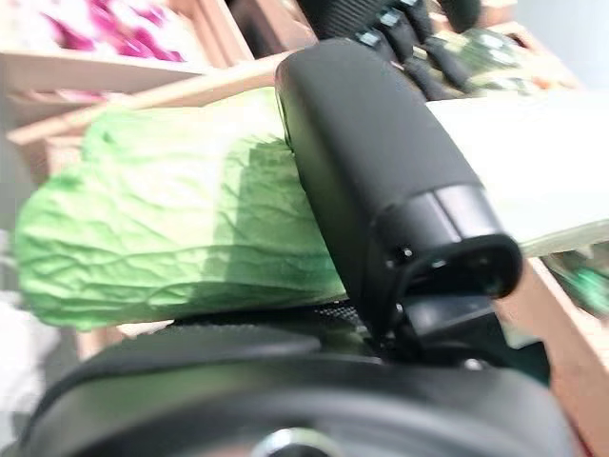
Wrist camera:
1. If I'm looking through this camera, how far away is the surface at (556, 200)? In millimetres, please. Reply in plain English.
In camera coordinates, the surface at (556, 200) has a depth of 88 mm.
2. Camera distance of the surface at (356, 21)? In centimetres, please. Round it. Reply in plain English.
Looking through the camera, the surface at (356, 21) is about 23 cm away.
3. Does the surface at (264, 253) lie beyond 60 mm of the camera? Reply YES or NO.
YES
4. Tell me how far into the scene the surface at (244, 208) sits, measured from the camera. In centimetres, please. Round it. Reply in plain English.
The distance from the camera to the surface at (244, 208) is 8 cm.
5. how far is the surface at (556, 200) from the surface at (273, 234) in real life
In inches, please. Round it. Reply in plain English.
As the crow flies, the surface at (273, 234) to the surface at (556, 200) is 3 in.
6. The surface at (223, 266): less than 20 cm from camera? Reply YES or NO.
YES
